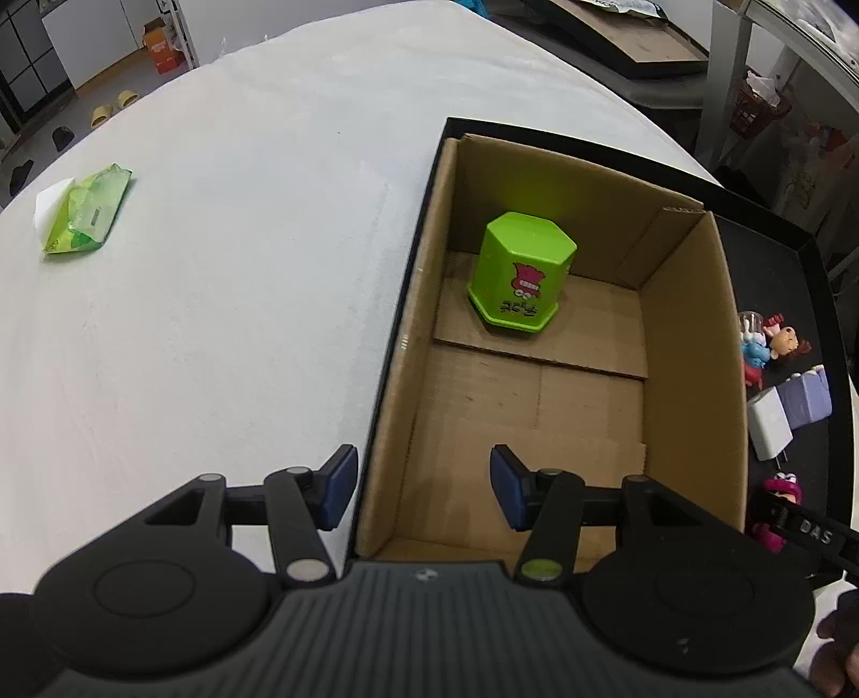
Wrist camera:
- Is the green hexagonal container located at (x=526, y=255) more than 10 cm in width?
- No
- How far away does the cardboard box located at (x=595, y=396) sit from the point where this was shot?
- The camera is 21.8 cm from the cardboard box located at (x=595, y=396).
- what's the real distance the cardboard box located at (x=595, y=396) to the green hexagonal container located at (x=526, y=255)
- About 9.4 cm.
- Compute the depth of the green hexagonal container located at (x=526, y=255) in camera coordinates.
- Roughly 18.4 cm from the viewpoint.
